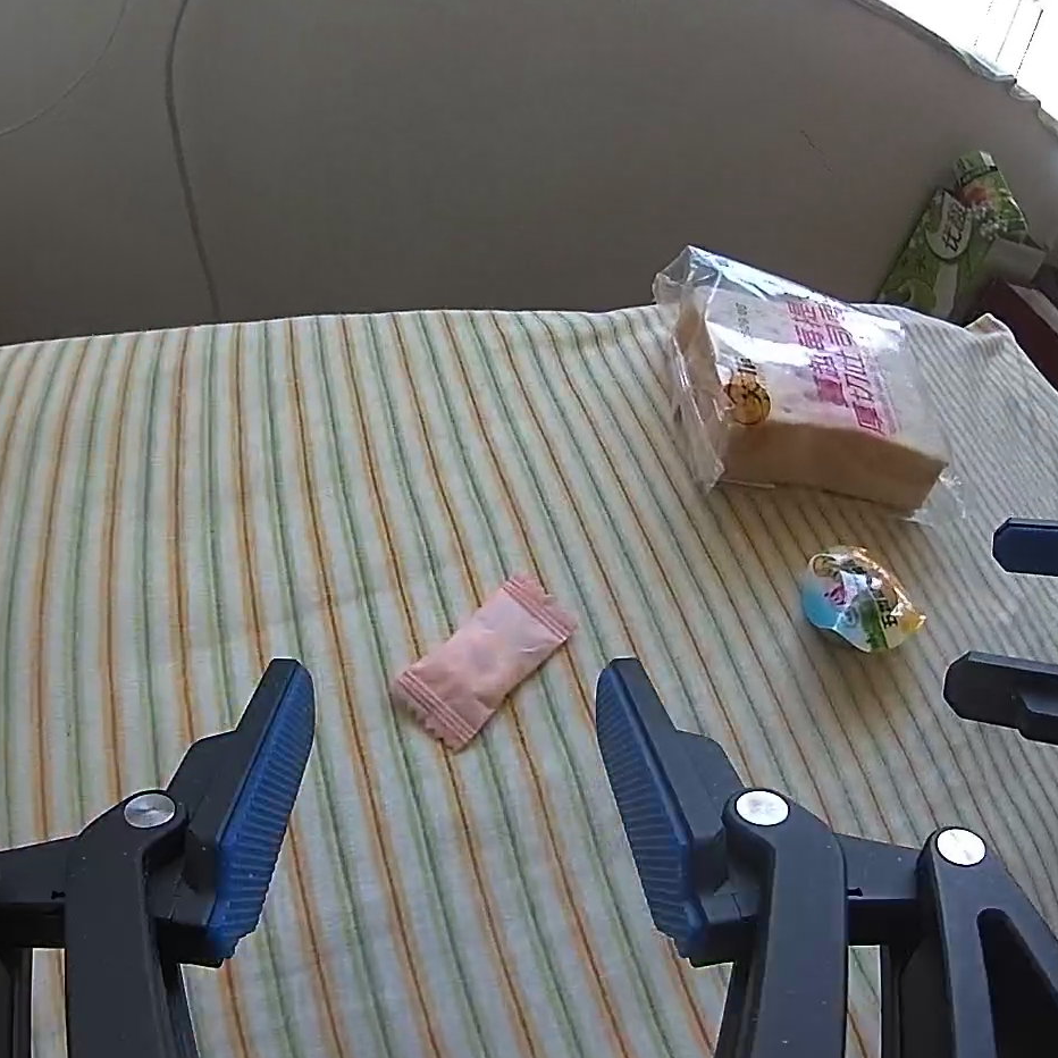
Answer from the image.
(1) Judging by the image, how wide do you think the pink sachet at pixel (515,631) is?
Solution: ~2.0 cm.
(2) What's the depth of the pink sachet at pixel (515,631) in this frame?
Solution: ~17.4 cm.
(3) Say the depth of the striped cloth at pixel (459,1015).
Solution: ~11.4 cm.
